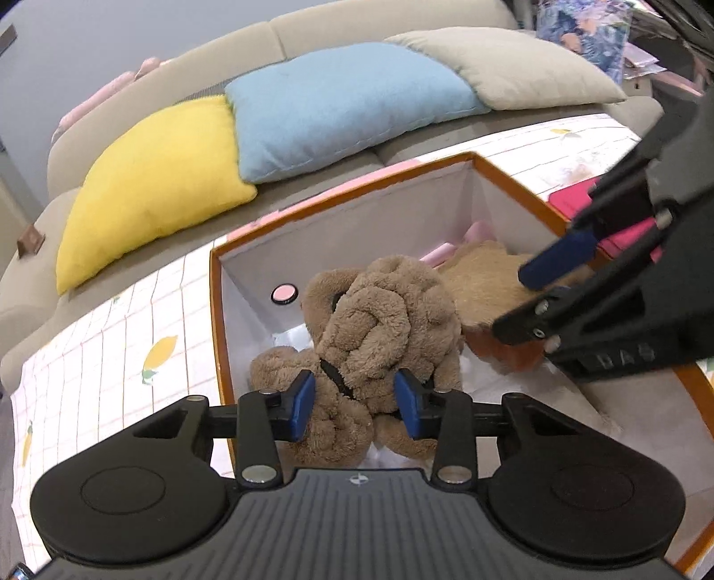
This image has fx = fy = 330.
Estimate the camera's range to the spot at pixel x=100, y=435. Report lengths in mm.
The spot at pixel x=100, y=435 sits about 268 mm away.
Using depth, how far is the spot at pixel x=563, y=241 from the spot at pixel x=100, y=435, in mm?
Roughly 455 mm.
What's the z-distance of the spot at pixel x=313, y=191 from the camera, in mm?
Around 480 mm.
